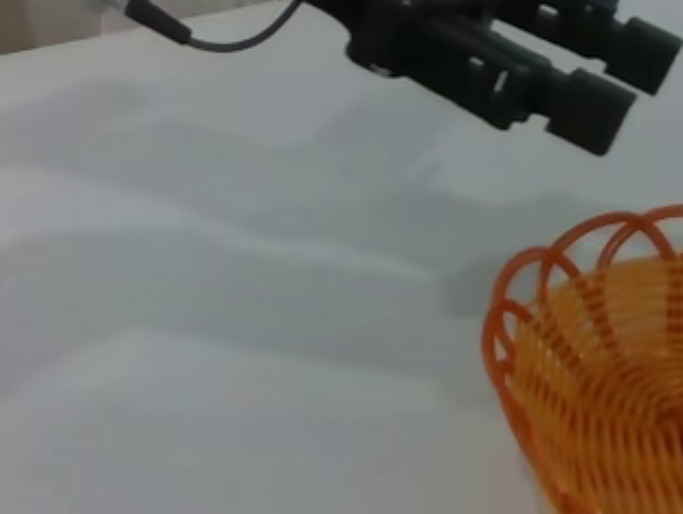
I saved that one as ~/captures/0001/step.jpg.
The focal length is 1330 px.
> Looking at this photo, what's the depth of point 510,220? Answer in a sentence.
Along the camera's viewing axis, point 510,220 is 52.6 cm out.
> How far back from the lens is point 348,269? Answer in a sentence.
From where the picture was taken, point 348,269 is about 50.6 cm away.
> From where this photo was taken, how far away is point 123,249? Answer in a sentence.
Measured from the camera, point 123,249 is 53.8 cm away.
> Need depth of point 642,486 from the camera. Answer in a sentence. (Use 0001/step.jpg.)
The distance between the lens and point 642,486 is 37.1 cm.
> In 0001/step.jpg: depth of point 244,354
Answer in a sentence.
Point 244,354 lies at roughly 46.1 cm from the camera.
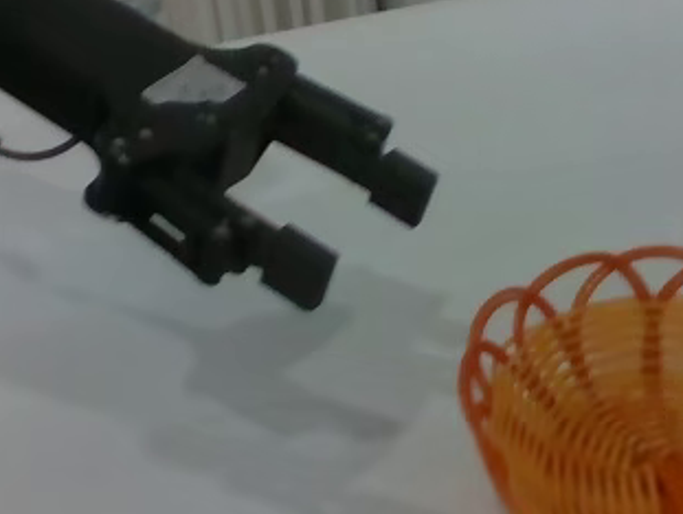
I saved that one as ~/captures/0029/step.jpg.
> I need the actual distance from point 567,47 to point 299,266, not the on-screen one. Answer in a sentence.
The distance from point 567,47 to point 299,266 is 39.9 cm.
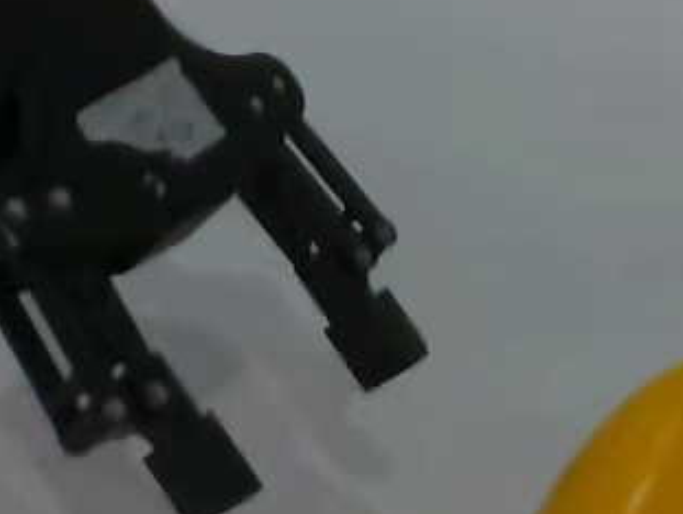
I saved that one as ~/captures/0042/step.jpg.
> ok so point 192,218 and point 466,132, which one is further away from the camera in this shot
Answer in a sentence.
Of point 192,218 and point 466,132, the one with the larger depth is point 466,132.
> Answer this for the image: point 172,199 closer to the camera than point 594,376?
yes
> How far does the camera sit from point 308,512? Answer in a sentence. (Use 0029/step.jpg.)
The distance between the lens and point 308,512 is 39.8 cm.
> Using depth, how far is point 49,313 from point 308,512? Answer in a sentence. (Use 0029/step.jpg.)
The actual distance between point 49,313 and point 308,512 is close to 17.0 cm.
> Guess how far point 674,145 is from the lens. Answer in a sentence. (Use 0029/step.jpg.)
Measured from the camera, point 674,145 is 60.7 cm away.
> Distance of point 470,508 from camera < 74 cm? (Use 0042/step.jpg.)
yes
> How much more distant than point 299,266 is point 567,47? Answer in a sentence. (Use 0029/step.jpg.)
Seen from the camera, point 567,47 lies further off than point 299,266 by about 35.6 cm.
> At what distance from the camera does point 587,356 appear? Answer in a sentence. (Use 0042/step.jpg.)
The camera sees point 587,356 at a depth of 43.0 cm.
